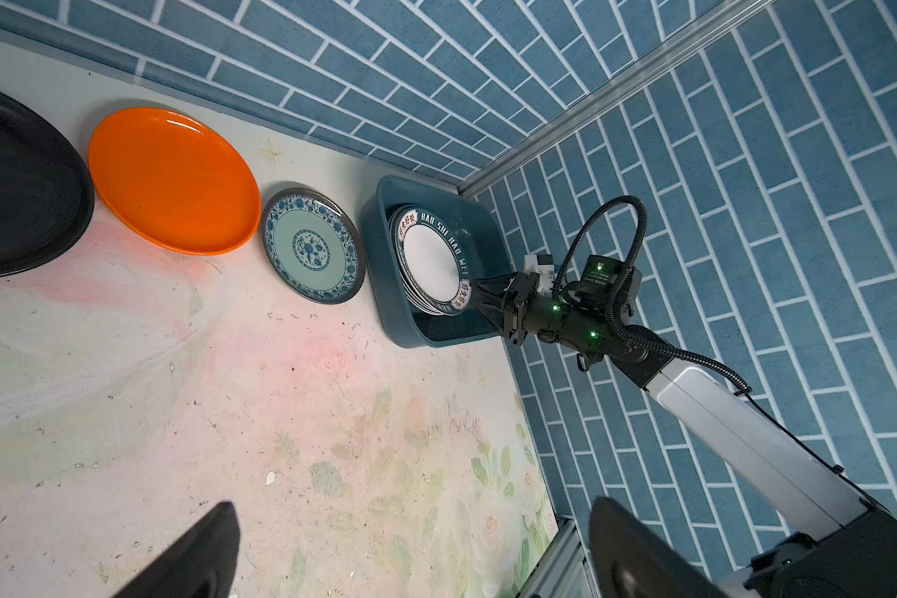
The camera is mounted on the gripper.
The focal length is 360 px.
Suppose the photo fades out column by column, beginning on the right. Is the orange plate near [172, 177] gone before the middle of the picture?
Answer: no
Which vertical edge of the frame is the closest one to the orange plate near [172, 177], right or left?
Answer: left
